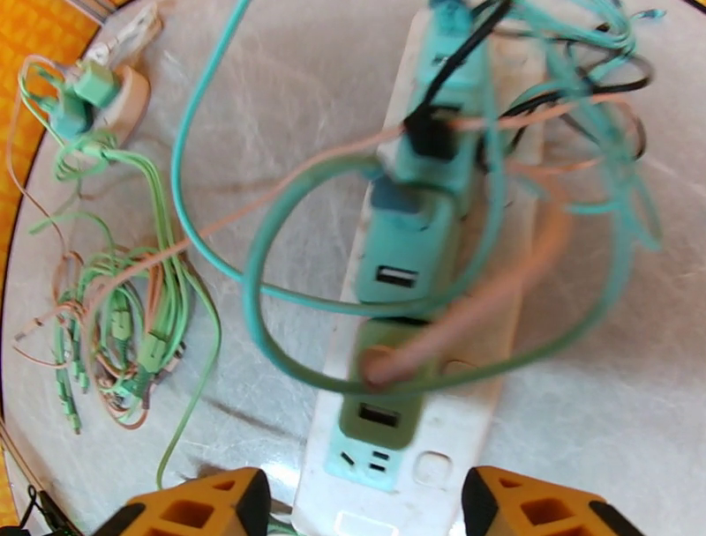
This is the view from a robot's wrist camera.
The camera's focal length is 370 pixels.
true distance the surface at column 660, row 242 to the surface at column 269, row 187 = 23.3cm
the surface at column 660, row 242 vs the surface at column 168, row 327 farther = The surface at column 168, row 327
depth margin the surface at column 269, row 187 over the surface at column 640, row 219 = 5.9cm
